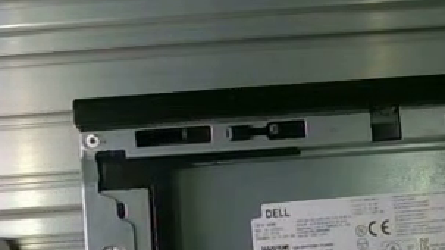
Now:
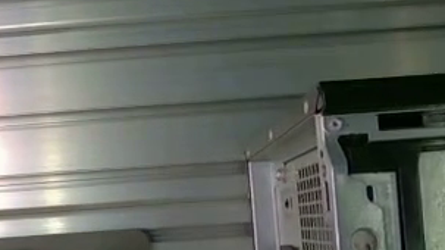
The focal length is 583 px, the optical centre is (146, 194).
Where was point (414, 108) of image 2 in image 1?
[172, 124]
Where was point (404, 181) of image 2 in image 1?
[161, 198]
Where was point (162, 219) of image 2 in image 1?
[25, 228]
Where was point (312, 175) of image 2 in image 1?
hidden
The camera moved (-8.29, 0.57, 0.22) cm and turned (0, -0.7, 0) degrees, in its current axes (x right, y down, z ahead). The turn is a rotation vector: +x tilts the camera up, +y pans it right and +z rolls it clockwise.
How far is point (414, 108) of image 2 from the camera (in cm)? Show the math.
Same point in image 1: (172, 124)
Lens distortion: small
Corrected for the turn = (172, 124) rotated by (0, 0.7, 0) degrees = (179, 124)
Disparity in x = 179 − 414 = -235 px
Pixels from centre = 179 − 146 = 33 px
Depth = (focal length × move right − pixels from centre × move ahead) / disparity = (583 × (-8.29) − 33 × 0.22) / (-235) = (-4833.07 − 7.26) / (-235) = -4840.33 / (-235) = 20.6 cm
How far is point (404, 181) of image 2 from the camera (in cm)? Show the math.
Same point in image 1: (161, 198)
Lens distortion: small
Corrected for the turn = (161, 198) rotated by (0, 0.7, 0) degrees = (168, 198)
Disparity in x = 168 − 404 = -236 px
Pixels from centre = 168 − 146 = 22 px
Depth = (focal length × move right − pixels from centre × move ahead) / disparity = (583 × (-8.29) − 22 × 0.22) / (-236) = (-4833.07 − 4.84) / (-236) = -4837.91 / (-236) = 20.5 cm
